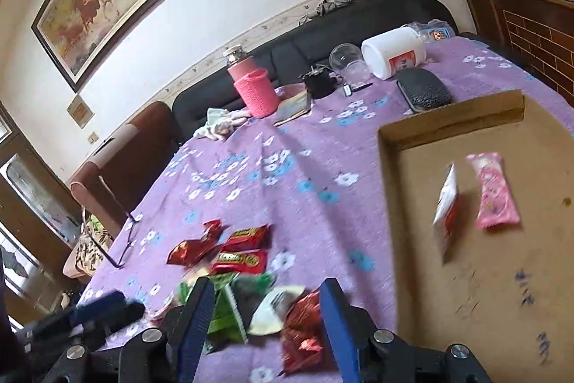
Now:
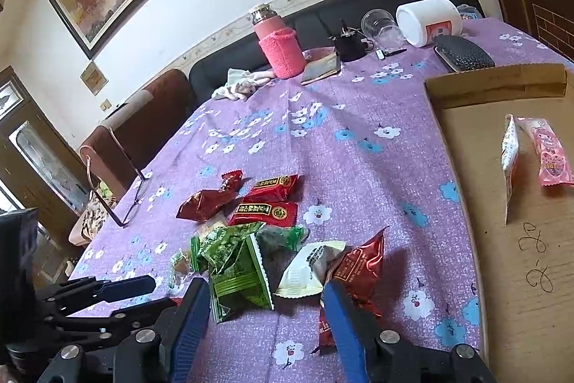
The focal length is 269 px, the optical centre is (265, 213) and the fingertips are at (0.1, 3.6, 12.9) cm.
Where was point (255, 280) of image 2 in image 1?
[232, 321]
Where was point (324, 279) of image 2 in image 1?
[285, 319]
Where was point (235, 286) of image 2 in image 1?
[217, 326]
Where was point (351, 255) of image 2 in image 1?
[301, 302]
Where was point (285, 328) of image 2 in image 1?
[257, 357]
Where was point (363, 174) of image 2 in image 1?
[320, 225]
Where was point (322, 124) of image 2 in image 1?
[289, 173]
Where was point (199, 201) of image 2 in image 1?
[185, 249]
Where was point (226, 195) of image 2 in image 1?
[208, 243]
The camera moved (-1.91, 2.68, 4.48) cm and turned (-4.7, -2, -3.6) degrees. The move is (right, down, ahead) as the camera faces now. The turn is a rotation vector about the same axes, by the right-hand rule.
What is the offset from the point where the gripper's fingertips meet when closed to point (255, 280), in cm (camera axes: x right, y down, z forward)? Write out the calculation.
Match in image 1: (232, 321)
Lens distortion: too large to triangulate
Estimated depth ≈ 17.7 cm
Right of the camera = (x − centre x) × depth ÷ focal length = (255 − 265) × 17.7 ÷ 269 = -0.7 cm
Down from the camera = (y − centre y) × depth ÷ focal length = (280 − 213) × 17.7 ÷ 269 = 4.4 cm
From the fingertips = (right, down, depth) − fingertips = (-0.7, 4.4, 17.7) − (0.1, 3.6, 12.9) = (-0.8, 0.8, 4.8) cm
Between the fingers? no
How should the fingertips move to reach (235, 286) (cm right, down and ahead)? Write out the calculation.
Match in image 1: (217, 326)
Lens distortion: too large to triangulate
Estimated depth ≈ 17.4 cm
Right of the camera = (x − centre x) × depth ÷ focal length = (235 − 265) × 17.4 ÷ 269 = -1.9 cm
Down from the camera = (y − centre y) × depth ÷ focal length = (286 − 213) × 17.4 ÷ 269 = 4.7 cm
From the fingertips = (right, down, depth) − fingertips = (-1.9, 4.7, 17.4) − (0.1, 3.6, 12.9) = (-2.0, 1.1, 4.5) cm
Between the fingers? no
